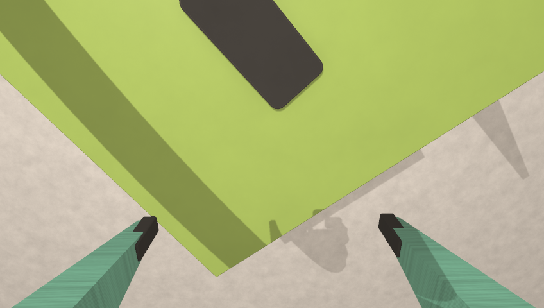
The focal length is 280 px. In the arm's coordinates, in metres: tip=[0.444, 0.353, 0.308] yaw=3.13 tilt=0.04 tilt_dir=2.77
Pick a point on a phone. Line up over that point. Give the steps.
Phone: at (258, 45)
Going straight down, the gripper lands at: (259, 106)
Error right in the image ~ 0.000 m
Error up in the image ~ 0.065 m
Image right, in the arm's axes = (cos(yaw), sin(yaw)) = (cos(3.13), sin(3.13)) = (-1.000, 0.012)
Image up, in the arm's axes = (-sin(yaw), cos(yaw)) = (-0.012, -1.000)
Move = error right * image right + error up * image up = 0.000 * (-1.000, 0.012) + 0.065 * (-0.012, -1.000) = (-0.001, -0.065) m
Target = tip + move = (0.444, 0.353) + (-0.001, -0.065) = (0.443, 0.288) m
Length of the move = sqrt((-0.001)**2 + (-0.065)**2) = 0.065 m
Lined up before the move (within 0.02 m)? 0.065 >= 0.02, so no
